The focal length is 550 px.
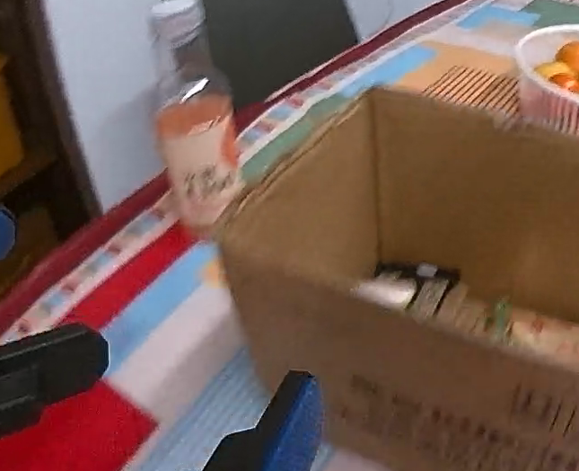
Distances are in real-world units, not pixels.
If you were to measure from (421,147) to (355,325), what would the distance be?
0.147 metres

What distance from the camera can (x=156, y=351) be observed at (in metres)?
0.383

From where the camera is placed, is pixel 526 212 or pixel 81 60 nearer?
pixel 526 212

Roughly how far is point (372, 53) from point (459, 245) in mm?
476

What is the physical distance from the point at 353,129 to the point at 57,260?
1.020 ft

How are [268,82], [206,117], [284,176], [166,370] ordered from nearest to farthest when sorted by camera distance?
[284,176] → [166,370] → [206,117] → [268,82]

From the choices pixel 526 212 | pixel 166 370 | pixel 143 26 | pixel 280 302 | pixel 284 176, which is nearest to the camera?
pixel 280 302

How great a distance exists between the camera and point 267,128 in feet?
1.924

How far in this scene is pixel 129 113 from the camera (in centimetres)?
109.4

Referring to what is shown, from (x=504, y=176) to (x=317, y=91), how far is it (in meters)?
0.381

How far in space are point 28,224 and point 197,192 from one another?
35.75 inches

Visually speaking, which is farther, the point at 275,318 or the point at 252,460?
the point at 275,318

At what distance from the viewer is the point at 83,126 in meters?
1.020

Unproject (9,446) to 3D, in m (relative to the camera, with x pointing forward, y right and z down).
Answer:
(0.333, -0.206, 0.139)

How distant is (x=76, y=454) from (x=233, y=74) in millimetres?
692

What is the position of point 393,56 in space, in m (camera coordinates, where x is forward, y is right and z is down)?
(0.718, 0.133, -0.244)

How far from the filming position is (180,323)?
1.315 ft

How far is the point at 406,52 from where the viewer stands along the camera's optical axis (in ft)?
2.401

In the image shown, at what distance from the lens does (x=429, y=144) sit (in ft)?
1.012

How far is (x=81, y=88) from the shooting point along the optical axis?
98.2 centimetres

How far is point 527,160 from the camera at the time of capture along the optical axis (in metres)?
0.275

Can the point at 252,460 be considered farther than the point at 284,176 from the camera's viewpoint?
No

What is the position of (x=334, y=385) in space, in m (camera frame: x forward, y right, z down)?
(0.246, 0.018, 0.068)
